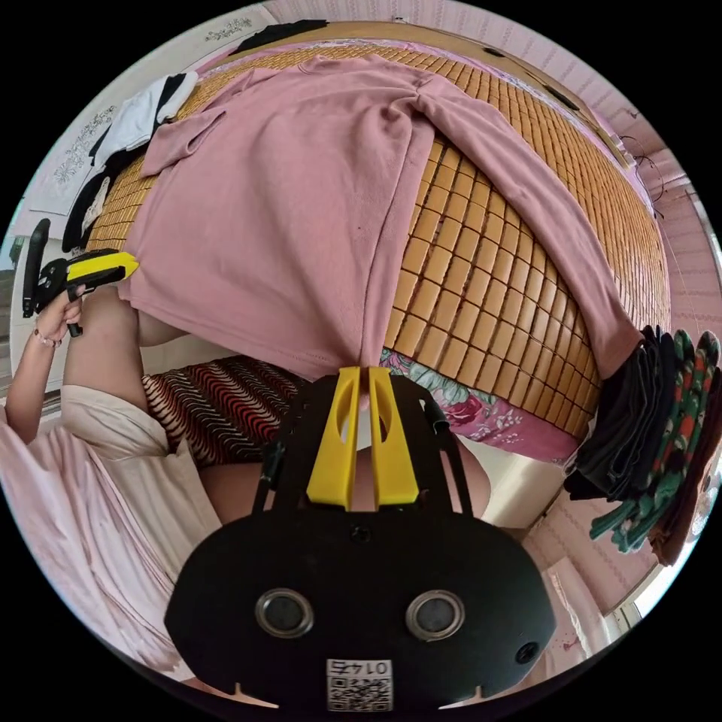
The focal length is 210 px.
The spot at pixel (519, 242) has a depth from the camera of 19 centimetres.
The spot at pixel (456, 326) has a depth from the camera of 21 centimetres.
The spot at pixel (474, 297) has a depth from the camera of 21 centimetres.
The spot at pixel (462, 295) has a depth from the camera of 21 centimetres.
